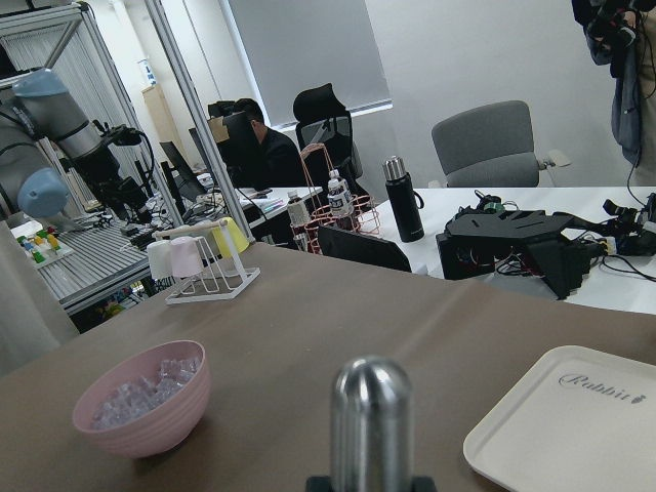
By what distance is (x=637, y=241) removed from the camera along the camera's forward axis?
36.36 inches

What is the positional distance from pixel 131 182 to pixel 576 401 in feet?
2.675

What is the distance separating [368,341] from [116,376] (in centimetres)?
40.4

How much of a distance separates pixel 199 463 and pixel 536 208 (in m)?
1.045

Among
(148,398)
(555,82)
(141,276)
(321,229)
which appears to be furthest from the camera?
(555,82)

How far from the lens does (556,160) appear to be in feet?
6.739

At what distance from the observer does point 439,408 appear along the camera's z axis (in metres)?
0.583

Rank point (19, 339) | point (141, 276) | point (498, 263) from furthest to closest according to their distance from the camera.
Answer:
1. point (141, 276)
2. point (19, 339)
3. point (498, 263)

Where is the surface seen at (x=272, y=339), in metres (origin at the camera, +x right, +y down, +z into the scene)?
(-0.106, 0.178, 0.883)

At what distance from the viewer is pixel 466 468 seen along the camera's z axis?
49.3cm

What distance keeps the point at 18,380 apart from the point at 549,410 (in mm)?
1118

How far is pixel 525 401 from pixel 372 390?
0.508m

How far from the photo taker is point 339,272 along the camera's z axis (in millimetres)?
1067

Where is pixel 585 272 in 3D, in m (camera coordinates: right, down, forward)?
(0.481, 0.052, 0.888)

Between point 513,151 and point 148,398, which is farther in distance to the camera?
point 513,151

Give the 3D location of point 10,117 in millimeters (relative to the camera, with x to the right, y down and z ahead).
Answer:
(-550, -220, 815)

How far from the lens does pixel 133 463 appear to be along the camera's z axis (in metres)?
0.676

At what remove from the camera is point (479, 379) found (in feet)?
1.992

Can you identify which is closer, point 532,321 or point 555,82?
point 532,321

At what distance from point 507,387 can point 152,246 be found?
2.947 feet

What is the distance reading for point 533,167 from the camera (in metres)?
2.159

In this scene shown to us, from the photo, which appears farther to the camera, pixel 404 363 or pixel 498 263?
pixel 498 263

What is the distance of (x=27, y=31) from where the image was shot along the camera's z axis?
165.6 centimetres
